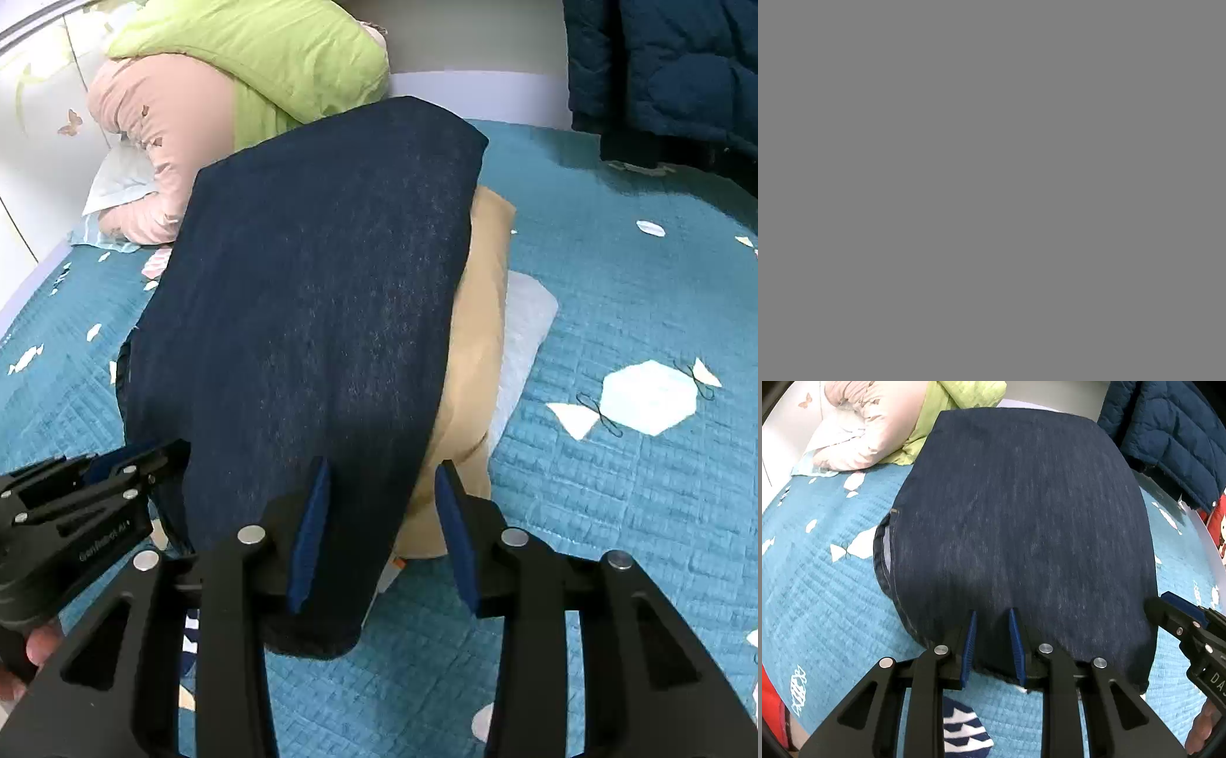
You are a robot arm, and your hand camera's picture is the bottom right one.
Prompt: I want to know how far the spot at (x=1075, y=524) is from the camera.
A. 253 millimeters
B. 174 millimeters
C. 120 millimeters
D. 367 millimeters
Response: C

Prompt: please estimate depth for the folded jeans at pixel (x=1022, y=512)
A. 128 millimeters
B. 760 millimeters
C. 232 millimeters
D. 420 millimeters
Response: A

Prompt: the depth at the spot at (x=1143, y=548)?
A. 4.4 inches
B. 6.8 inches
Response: A

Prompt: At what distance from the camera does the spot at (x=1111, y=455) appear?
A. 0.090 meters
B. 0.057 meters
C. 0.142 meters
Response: C

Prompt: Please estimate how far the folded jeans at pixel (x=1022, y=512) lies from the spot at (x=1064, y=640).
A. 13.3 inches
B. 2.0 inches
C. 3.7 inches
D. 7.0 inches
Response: C

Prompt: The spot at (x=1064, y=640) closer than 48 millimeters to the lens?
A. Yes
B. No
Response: B

